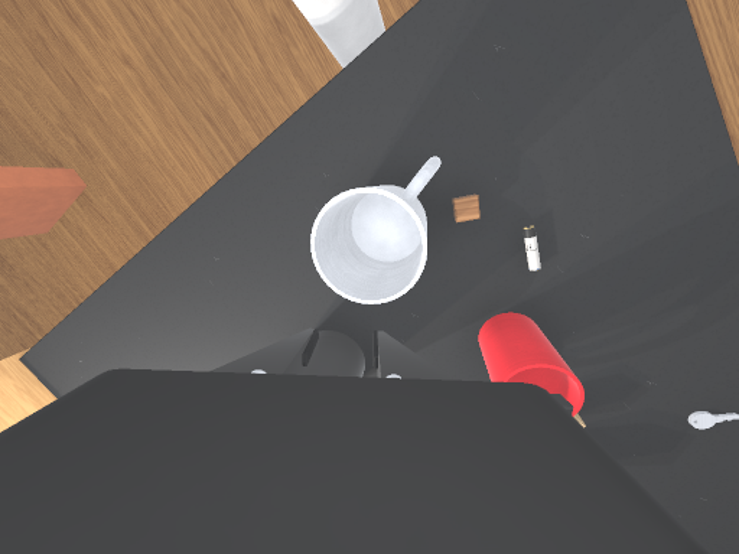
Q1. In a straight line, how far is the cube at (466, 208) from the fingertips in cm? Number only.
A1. 19.0

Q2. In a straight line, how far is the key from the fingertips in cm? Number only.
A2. 43.5

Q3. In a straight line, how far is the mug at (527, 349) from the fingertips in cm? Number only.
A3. 19.0

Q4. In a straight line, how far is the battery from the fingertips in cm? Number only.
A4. 22.9

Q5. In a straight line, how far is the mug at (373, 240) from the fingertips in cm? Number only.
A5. 19.0

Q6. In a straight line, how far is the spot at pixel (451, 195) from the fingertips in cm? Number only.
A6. 20.8

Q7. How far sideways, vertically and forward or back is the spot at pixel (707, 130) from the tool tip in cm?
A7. 28.7 to the right; 12.2 up; 12.8 forward

